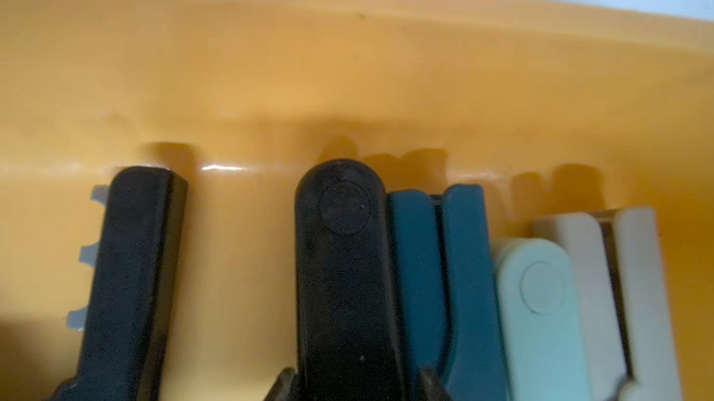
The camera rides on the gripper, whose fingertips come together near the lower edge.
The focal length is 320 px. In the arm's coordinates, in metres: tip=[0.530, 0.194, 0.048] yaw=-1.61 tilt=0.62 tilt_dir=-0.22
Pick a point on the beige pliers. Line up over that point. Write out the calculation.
Beige pliers: at (632, 293)
Going straight down, the gripper lands at: (361, 383)
Offset right in the image ≈ 0.098 m
Offset up in the image ≈ 0.022 m
Image right, in the arm's axes = (cos(yaw), sin(yaw)) = (cos(-1.61), sin(-1.61)) = (-0.039, -0.999)
Image up, in the arm's axes = (-sin(yaw), cos(yaw)) = (0.999, -0.039)
Move = offset right · image right + offset up · image up = 0.098 · (-0.039, -0.999) + 0.022 · (0.999, -0.039) = (0.018, -0.099) m
New position = tip + move = (0.530, 0.194) + (0.018, -0.099) = (0.548, 0.095) m
Length of the move = √(0.018² + (-0.099)²) = 0.101 m
Already lined up (within 0.02 m)? 0.101 ≥ 0.02, so no
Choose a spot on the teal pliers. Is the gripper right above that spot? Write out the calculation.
Teal pliers: at (444, 275)
Going straight down, the gripper lands at: (361, 383)
Offset right in the image ≈ 0.028 m
Offset up in the image ≈ 0.029 m
Image right, in the arm's axes = (cos(yaw), sin(yaw)) = (cos(-1.61), sin(-1.61)) = (-0.039, -0.999)
Image up, in the arm's axes = (-sin(yaw), cos(yaw)) = (0.999, -0.039)
Move = offset right · image right + offset up · image up = 0.028 · (-0.039, -0.999) + 0.029 · (0.999, -0.039) = (0.028, -0.029) m
New position = tip + move = (0.530, 0.194) + (0.028, -0.029) = (0.558, 0.165) m
Length of the move = √(0.028² + (-0.029)²) = 0.040 m
Lined up (within 0.02 m)? 0.040 ≥ 0.02, so no
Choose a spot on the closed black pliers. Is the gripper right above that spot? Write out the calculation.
Closed black pliers: at (344, 290)
Going straight down, the gripper lands at: (361, 383)
Offset right in the image ≈ -0.006 m
Offset up in the image ≈ 0.025 m
Image right, in the arm's axes = (cos(yaw), sin(yaw)) = (cos(-1.61), sin(-1.61)) = (-0.039, -0.999)
Image up, in the arm's axes = (-sin(yaw), cos(yaw)) = (0.999, -0.039)
Move = offset right · image right + offset up · image up = -0.006 · (-0.039, -0.999) + 0.025 · (0.999, -0.039) = (0.025, 0.005) m
New position = tip + move = (0.530, 0.194) + (0.025, 0.005) = (0.555, 0.199) m
Length of the move = √(0.025² + 0.005²) = 0.025 m
Lined up (within 0.02 m)? 0.025 ≥ 0.02, so no
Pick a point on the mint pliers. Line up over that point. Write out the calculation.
Mint pliers: at (543, 339)
Going straight down, the gripper lands at: (361, 383)
Offset right in the image ≈ 0.062 m
Offset up in the image ≈ 0.008 m
Image right, in the arm's axes = (cos(yaw), sin(yaw)) = (cos(-1.61), sin(-1.61)) = (-0.039, -0.999)
Image up, in the arm's axes = (-sin(yaw), cos(yaw)) = (0.999, -0.039)
Move = offset right · image right + offset up · image up = 0.062 · (-0.039, -0.999) + 0.008 · (0.999, -0.039) = (0.006, -0.062) m
New position = tip + move = (0.530, 0.194) + (0.006, -0.062) = (0.536, 0.132) m
Length of the move = √(0.006² + (-0.062)²) = 0.062 m
Already lined up (within 0.02 m)? 0.062 ≥ 0.02, so no
